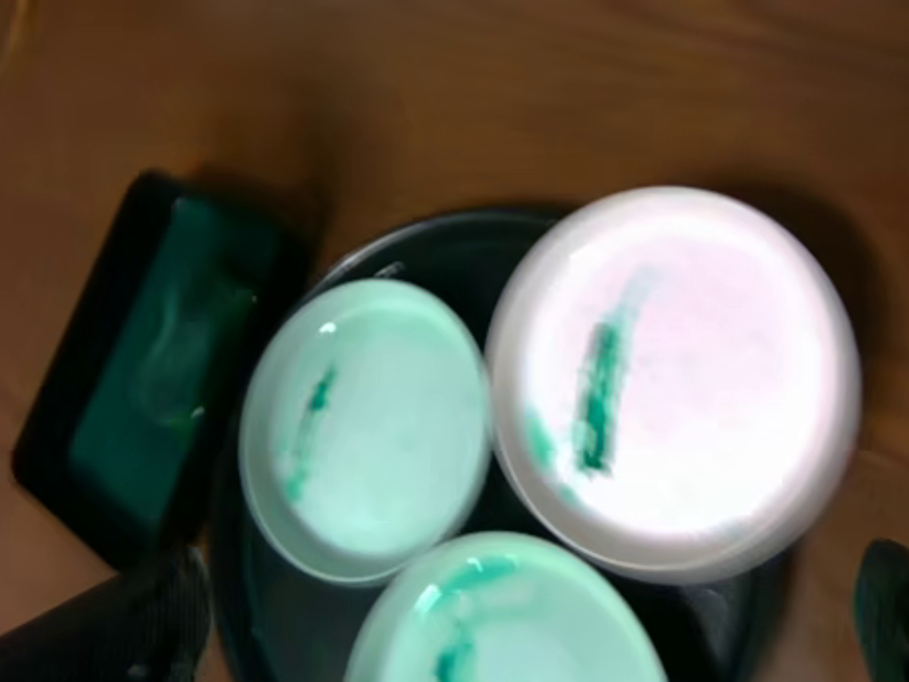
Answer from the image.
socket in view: False
the white plate @ (684, 381) side relative to gripper (left/right): Right
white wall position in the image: White wall not visible
